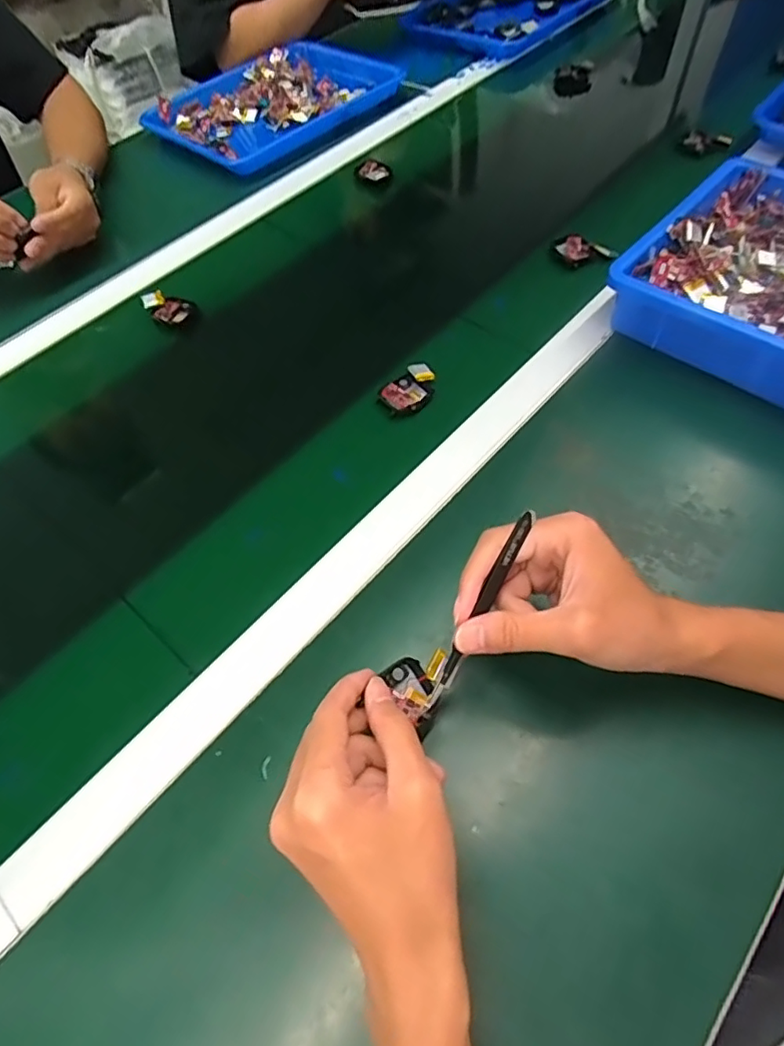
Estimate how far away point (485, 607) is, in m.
0.33
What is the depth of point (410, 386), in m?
0.53
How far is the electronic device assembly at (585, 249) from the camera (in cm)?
62.7
